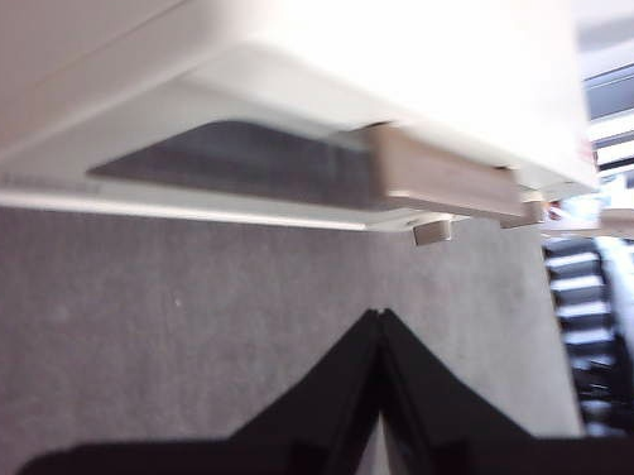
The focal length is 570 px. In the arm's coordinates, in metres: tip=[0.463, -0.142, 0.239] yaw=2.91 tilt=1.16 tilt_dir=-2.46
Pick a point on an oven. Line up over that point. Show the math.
Oven: pixel (345, 23)
Spot straight below the gripper: left of the image
Error right in the image: about -0.008 m (measured parallel to the ground, though from here the point appears right of the landing spot)
Error up in the image: about 0.091 m
Image right, in the arm's axes = (cos(yaw), sin(yaw)) = (cos(2.91), sin(2.91)) = (-0.973, 0.230)
Image up, in the arm's axes = (-sin(yaw), cos(yaw)) = (-0.230, -0.973)
Move = error right * image right + error up * image up = -0.008 * (-0.973, 0.230) + 0.091 * (-0.230, -0.973) = (-0.013, -0.090) m
Target = tip + move = (0.463, -0.142) + (-0.013, -0.090) = (0.450, -0.232) m
Length of the move = sqrt((-0.013)^2 + (-0.090)^2) = 0.091 m
Already lined up (within 0.02 m)? 0.091 >= 0.02, so no
